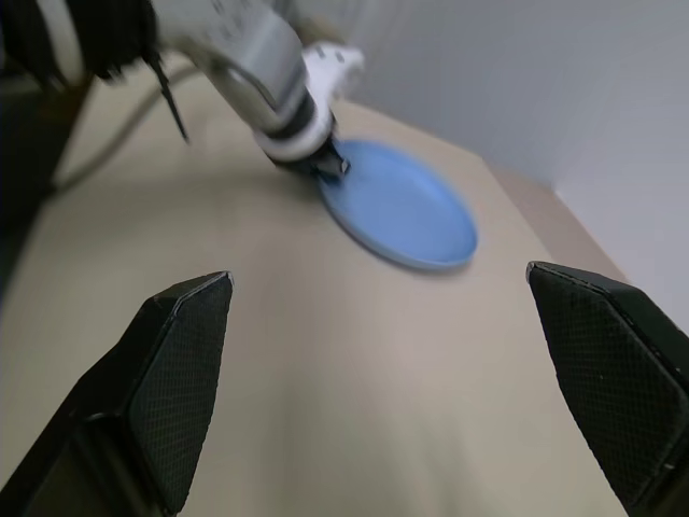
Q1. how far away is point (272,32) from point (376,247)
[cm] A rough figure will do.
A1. About 19 cm

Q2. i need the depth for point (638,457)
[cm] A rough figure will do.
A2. About 6 cm

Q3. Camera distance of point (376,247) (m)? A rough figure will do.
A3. About 0.38 m

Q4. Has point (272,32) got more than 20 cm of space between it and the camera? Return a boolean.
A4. True

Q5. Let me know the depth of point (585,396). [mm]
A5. About 80 mm

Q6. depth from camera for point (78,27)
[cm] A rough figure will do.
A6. About 19 cm

